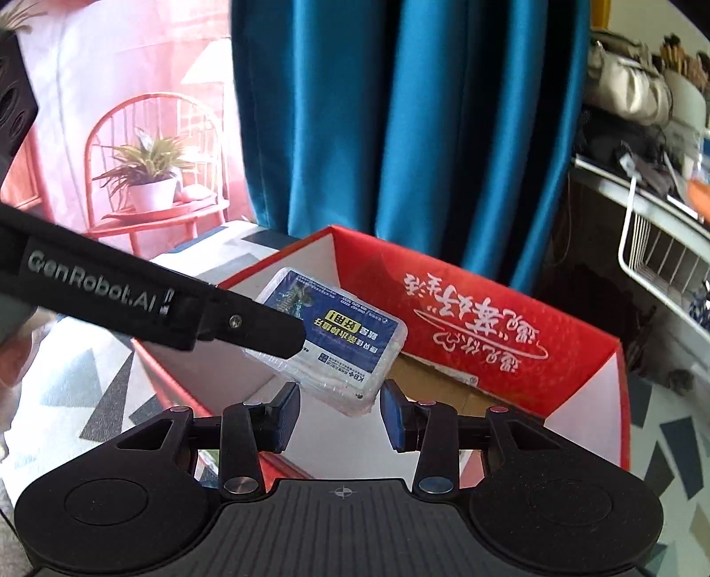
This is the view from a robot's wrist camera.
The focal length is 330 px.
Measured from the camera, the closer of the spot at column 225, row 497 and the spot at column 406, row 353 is the spot at column 225, row 497.
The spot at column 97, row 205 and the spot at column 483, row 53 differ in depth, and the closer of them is the spot at column 483, row 53.
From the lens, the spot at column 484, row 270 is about 43.9cm away.
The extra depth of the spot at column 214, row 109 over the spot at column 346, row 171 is 27.0cm.
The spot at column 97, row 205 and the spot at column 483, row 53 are 93.0cm apart.
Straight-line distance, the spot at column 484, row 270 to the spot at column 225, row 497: 45.9cm.
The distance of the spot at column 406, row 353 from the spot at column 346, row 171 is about 26.6cm.
